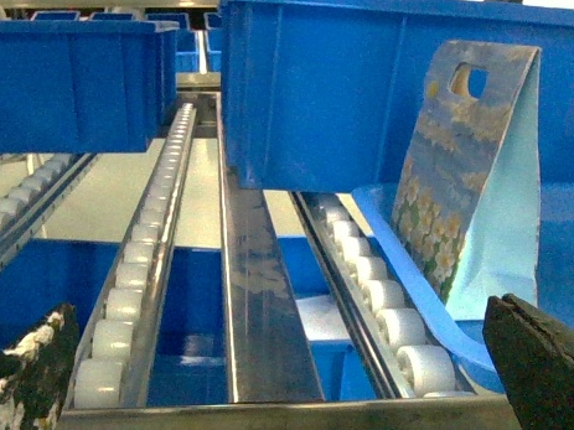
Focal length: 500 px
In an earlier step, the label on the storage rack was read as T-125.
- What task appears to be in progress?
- Handling or sorting items at a roller rack.
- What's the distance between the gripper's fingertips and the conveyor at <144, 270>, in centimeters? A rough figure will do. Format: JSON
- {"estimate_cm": 29}
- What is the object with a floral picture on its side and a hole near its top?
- It appears to be a flat bag or package with a cut-out handle.
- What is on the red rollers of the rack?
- The rollers are white, not red.
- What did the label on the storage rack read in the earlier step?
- The label on the storage rack read T-125.
